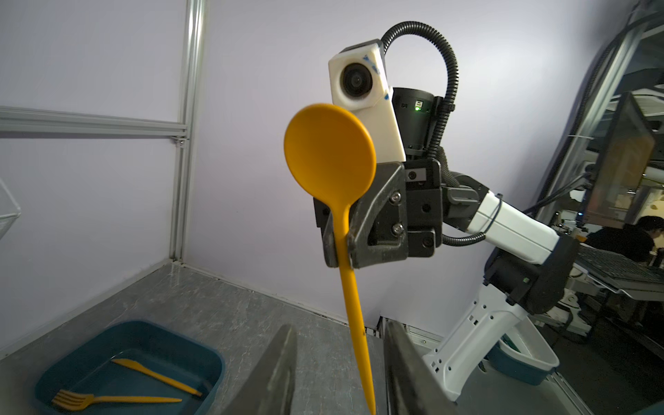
Out of the fork at (78, 398) and point (264, 391), the one further from the camera is the fork at (78, 398).
The dark blue tray at (161, 332) appears at a camera distance of 46 centimetres.
The 3D distance between the dark blue tray at (161, 332) and the fork at (78, 398) comes to 13 centimetres.
Relative to the camera, point (217, 118) sits at a depth of 70 centimetres.
Measured point to point, point (264, 391) and point (211, 342) are 60 centimetres apart.
The camera is separated from point (206, 347) by 45 centimetres.
